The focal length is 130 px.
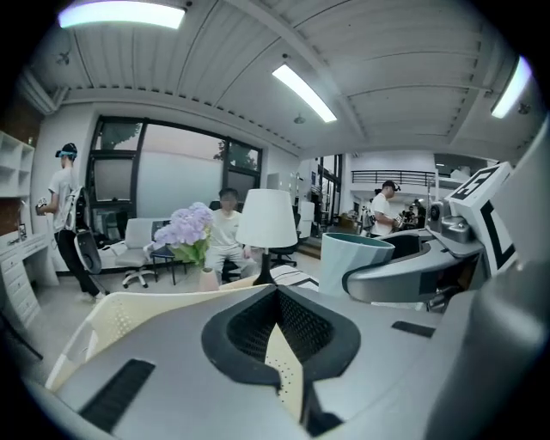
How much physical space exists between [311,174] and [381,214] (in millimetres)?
3074

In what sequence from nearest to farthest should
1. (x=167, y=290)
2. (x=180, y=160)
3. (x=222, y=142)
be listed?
(x=167, y=290) < (x=180, y=160) < (x=222, y=142)

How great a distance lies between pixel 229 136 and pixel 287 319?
3.247 m

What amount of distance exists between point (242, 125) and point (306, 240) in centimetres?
319.0

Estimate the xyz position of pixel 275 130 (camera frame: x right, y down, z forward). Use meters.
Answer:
(0.024, -2.179, 2.659)

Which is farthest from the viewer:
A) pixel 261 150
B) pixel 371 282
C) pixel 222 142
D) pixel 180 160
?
pixel 261 150

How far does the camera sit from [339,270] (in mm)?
110

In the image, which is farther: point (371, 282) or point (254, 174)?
point (254, 174)

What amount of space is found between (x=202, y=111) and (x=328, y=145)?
3.000 meters

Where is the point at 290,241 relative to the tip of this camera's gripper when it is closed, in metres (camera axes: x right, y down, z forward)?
(0.040, 0.005, 0.287)

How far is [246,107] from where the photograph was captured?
1897 mm

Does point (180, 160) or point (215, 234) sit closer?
point (215, 234)

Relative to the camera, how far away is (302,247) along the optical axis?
3.262 m

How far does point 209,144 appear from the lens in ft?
7.421

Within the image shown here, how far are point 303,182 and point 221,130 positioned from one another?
2.299 m

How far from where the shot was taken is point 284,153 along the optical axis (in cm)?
325.8

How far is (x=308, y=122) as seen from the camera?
2252 millimetres

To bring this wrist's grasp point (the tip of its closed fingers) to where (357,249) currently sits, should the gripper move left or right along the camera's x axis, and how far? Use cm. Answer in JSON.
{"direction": "right", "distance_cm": 6.3}

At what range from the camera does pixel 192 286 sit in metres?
1.442

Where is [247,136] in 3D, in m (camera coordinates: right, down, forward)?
(-0.589, -1.881, 2.468)

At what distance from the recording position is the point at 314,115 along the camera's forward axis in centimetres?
200.6

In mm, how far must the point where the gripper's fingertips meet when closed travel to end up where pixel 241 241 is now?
292

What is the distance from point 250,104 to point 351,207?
17.117 feet

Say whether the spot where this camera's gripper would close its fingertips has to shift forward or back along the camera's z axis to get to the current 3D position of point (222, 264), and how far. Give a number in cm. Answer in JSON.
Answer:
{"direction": "forward", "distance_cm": 119.1}

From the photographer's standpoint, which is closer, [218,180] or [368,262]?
[368,262]

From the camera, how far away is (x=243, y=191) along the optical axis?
2.987 metres

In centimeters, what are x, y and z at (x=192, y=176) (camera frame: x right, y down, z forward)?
(-157.1, -89.2, 216.3)
